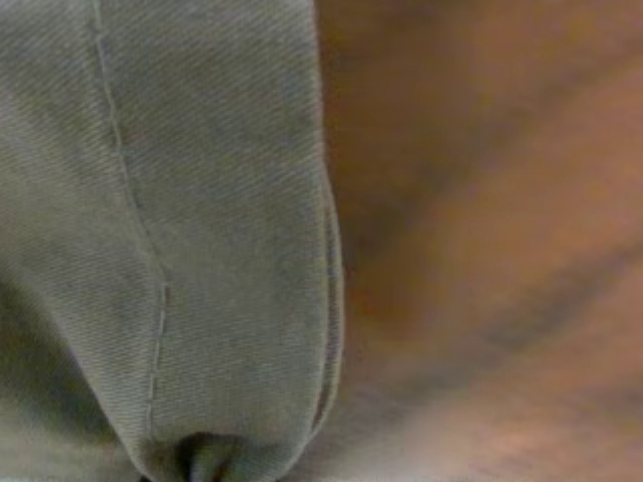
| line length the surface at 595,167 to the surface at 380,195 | 2.9 cm |
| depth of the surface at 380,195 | 9.1 cm |
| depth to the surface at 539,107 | 9.1 cm |
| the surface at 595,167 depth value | 9.4 cm |
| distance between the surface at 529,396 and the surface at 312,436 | 3.2 cm |
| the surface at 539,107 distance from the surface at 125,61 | 5.4 cm |
